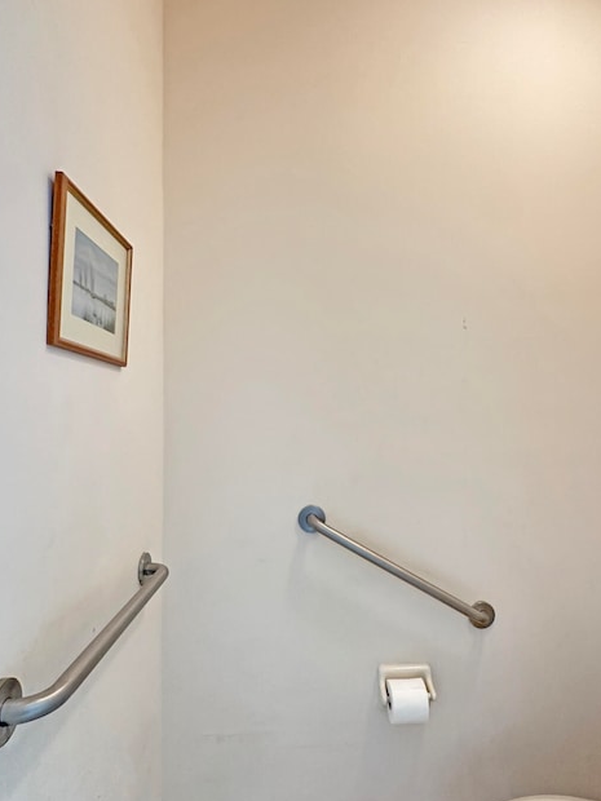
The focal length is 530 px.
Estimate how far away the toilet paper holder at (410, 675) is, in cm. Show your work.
Opposite edges: (378, 685), (434, 685)
Real span ≈ 15.2 cm
Span in the image = 434 - 378 = 56 px
Depth = focal length · real span / span in the image = 530 · 15.2 / 56 = 143.9 cm
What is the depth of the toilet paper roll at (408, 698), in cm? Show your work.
Opposite edges: (409, 678), (409, 725)
Real span ≈ 12.3 cm
Span in the image = 725 - 678 = 47 px
Depth = focal length · real span / span in the image = 530 · 12.3 / 47 = 138.7 cm
